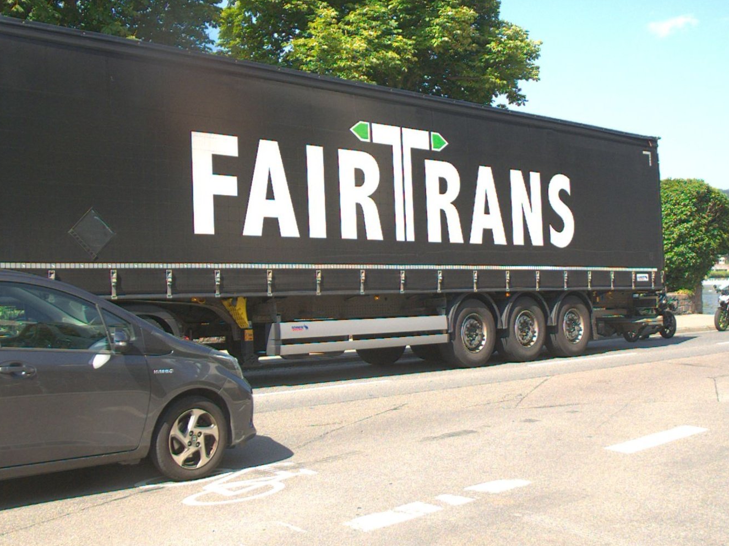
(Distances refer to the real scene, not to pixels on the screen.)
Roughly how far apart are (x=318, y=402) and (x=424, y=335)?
11.8ft

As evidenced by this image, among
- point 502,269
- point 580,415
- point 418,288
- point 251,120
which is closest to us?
point 580,415

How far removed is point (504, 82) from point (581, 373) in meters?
16.0

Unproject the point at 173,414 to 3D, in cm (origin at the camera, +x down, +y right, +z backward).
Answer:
(96, -135, -626)

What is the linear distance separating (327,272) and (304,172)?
4.28 feet

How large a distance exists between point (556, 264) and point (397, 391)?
18.4 ft

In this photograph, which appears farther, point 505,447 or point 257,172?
point 257,172

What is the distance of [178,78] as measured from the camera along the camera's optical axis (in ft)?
34.9

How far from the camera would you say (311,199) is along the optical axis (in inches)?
470

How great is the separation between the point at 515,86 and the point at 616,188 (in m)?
12.2

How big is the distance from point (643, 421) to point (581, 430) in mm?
896

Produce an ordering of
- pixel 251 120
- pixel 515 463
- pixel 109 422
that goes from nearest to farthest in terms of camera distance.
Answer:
pixel 109 422, pixel 515 463, pixel 251 120

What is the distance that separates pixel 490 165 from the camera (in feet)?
47.1

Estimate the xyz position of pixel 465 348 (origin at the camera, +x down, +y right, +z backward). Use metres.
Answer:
(1.12, 1.57, -13.83)

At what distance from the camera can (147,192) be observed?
33.8 ft

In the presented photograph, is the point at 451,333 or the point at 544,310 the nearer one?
the point at 451,333

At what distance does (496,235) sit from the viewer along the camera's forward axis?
14.4 meters

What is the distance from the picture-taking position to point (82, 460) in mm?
5812

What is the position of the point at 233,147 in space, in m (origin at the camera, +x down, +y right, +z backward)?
(-1.50, -1.64, -11.11)

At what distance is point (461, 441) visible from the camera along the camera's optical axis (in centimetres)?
781

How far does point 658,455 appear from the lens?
23.7ft

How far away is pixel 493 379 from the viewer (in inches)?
477

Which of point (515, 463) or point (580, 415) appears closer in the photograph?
point (515, 463)
